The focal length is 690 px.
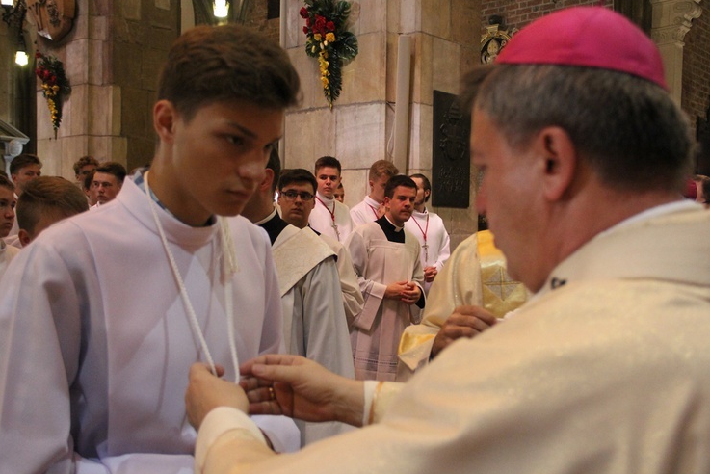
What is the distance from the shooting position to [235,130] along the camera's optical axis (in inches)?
60.8

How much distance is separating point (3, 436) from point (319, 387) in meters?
0.66

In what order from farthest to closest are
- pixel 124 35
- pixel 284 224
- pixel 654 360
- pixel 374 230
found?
pixel 124 35, pixel 374 230, pixel 284 224, pixel 654 360

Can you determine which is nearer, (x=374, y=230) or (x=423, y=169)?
(x=374, y=230)

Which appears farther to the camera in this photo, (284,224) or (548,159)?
(284,224)

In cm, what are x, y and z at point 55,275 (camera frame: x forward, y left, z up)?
(146, 63, -8)

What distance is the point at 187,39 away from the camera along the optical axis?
1.57 m

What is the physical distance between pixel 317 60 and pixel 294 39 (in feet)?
1.37

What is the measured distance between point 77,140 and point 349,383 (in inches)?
340

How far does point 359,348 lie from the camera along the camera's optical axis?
5101 mm

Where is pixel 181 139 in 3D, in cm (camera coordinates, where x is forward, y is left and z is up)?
(158, 39, 22)

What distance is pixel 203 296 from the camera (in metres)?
1.68

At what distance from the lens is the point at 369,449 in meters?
0.89

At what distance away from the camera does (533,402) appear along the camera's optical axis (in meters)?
0.84

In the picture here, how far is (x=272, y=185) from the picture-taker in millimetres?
3212

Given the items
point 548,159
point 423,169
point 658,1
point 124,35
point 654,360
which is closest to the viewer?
point 654,360

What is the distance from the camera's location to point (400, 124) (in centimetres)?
642

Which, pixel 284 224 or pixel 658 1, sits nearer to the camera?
pixel 284 224

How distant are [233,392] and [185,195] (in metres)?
0.55

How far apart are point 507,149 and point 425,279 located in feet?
15.9

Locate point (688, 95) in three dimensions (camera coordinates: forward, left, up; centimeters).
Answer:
(1123, -539, 228)

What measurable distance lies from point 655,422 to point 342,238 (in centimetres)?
533

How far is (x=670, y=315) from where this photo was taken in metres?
0.87
